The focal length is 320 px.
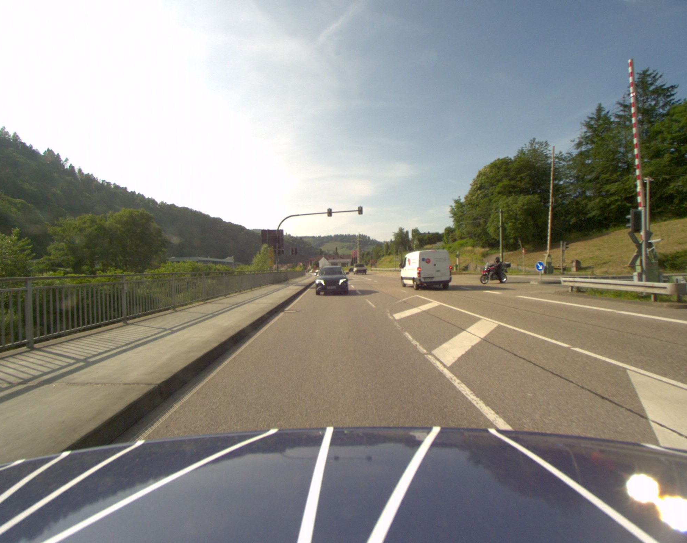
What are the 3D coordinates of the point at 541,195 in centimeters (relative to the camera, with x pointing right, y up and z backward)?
(3222, 1251, -5317)

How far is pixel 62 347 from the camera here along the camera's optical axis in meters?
5.72

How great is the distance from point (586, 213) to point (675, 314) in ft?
179

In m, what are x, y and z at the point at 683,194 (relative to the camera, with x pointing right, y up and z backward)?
(41.22, 9.45, -40.27)

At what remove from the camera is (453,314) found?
9638 millimetres

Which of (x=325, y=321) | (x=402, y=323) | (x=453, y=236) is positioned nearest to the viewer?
(x=402, y=323)

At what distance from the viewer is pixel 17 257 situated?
131 feet

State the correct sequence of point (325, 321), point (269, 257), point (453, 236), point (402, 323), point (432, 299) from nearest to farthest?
point (402, 323)
point (325, 321)
point (432, 299)
point (269, 257)
point (453, 236)

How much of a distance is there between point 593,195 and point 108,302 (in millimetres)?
58798

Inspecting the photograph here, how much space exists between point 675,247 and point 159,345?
139 feet

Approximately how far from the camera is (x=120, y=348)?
574cm

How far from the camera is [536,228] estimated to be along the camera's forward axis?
154 ft

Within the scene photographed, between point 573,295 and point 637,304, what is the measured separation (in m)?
2.57

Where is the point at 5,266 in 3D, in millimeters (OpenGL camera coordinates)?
(-42297, 689, -37383)

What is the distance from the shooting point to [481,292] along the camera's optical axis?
52.2 feet

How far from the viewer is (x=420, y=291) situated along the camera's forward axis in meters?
17.9

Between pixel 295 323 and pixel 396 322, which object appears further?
pixel 295 323

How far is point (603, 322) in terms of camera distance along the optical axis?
7.87 m

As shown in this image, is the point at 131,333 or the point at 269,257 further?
the point at 269,257

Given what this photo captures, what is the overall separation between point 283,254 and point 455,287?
17903 mm

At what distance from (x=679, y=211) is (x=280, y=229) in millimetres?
50600

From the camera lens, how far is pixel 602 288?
37.3 feet
